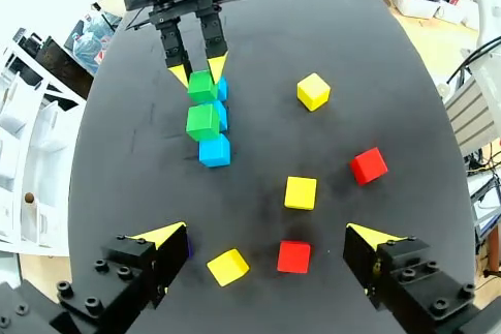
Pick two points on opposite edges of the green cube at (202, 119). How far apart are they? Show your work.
True size ≈ 3.9 cm
Endpoints: (202, 104), (202, 140)
Apparent size = 140 - 104 = 36 px
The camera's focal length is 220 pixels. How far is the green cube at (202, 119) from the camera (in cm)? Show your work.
Distance from the camera = focal length × true size / apparent size = 220 × 3.9 / 36 = 23.8 cm
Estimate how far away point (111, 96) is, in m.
0.352
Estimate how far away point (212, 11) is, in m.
0.192
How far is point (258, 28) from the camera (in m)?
0.347
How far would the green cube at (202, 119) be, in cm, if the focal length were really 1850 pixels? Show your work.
Distance from the camera = focal length × true size / apparent size = 1850 × 3.9 / 36 = 200.4 cm
